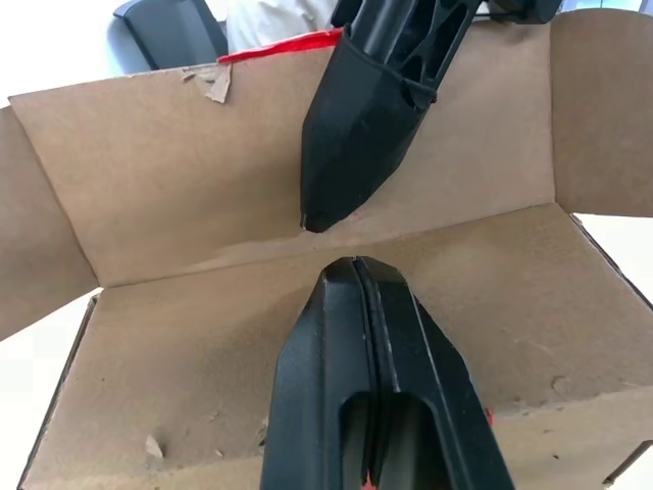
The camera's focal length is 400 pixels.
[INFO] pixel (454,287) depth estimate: 11 centimeters.
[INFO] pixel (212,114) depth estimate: 11 centimeters.
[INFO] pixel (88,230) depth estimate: 12 centimeters.
